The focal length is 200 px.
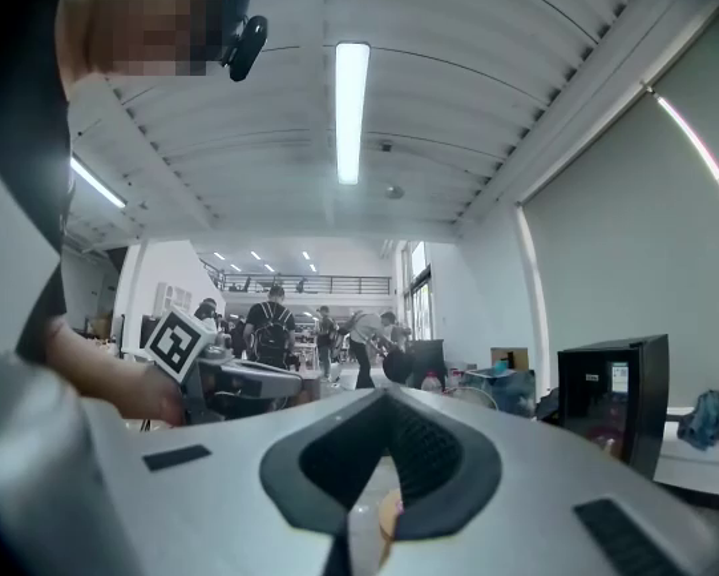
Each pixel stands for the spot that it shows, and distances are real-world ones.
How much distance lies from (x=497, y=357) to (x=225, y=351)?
8.161ft

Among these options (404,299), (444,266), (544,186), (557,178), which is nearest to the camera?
(557,178)

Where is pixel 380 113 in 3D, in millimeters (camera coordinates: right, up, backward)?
(138, 1481, -1364)

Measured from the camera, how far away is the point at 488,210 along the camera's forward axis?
2.15 metres

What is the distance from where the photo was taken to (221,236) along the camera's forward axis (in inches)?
110.51

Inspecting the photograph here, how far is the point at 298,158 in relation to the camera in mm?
1851

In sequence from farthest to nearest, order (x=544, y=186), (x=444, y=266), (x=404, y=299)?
(x=404, y=299) → (x=444, y=266) → (x=544, y=186)

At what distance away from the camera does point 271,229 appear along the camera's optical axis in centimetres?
280.4

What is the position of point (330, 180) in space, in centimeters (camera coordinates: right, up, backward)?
(-34.2, 118.1, -204.4)

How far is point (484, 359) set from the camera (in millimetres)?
2156

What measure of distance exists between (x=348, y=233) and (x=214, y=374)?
276.9cm

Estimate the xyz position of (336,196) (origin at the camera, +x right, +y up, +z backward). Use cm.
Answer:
(-30.9, 118.2, -244.8)

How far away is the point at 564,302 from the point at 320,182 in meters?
2.72

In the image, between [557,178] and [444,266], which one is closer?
[557,178]

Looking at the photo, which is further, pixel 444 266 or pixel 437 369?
pixel 444 266

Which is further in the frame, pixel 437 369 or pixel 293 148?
pixel 437 369

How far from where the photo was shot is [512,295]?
174.7 cm

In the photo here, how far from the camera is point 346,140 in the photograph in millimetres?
1326

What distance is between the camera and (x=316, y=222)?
2.82m

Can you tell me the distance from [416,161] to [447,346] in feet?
9.61

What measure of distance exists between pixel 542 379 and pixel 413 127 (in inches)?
103.62

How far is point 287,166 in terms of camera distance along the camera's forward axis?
1948mm

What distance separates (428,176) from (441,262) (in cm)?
192.4
